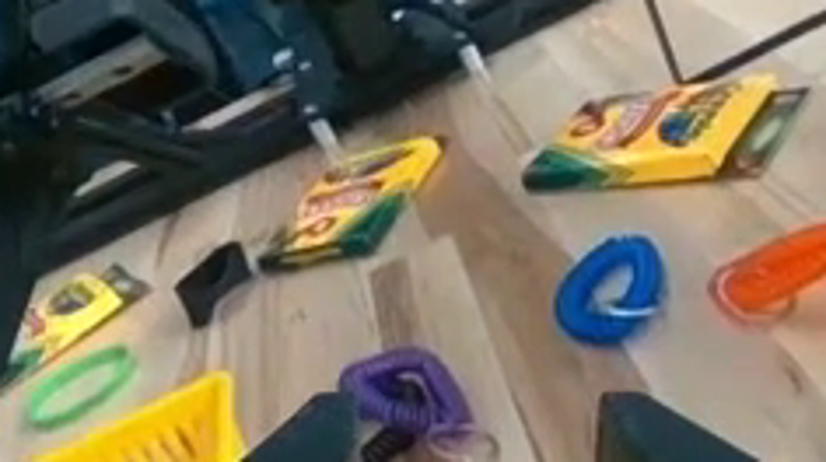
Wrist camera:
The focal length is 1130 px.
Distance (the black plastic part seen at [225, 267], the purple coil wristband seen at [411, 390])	8.8 in
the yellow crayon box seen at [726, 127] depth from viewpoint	18.9 in
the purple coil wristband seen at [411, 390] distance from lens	16.5 in
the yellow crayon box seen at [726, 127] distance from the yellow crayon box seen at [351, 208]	8.0 in
